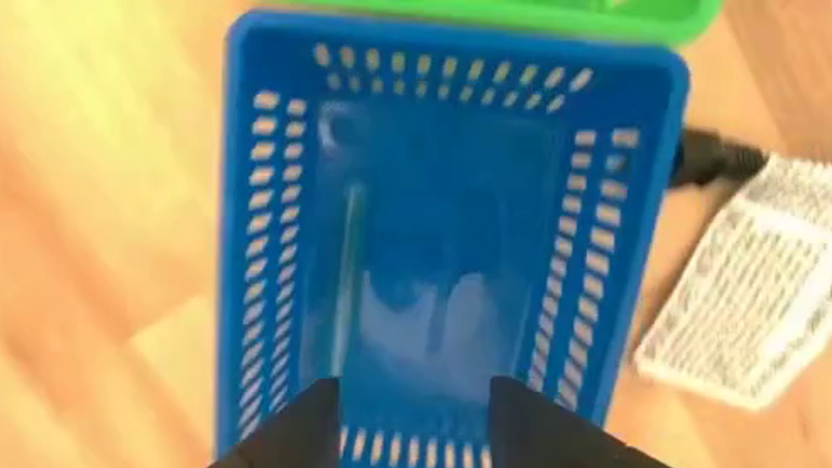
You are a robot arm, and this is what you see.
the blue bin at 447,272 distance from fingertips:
103 mm
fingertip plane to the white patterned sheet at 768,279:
88 mm
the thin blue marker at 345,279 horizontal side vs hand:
left
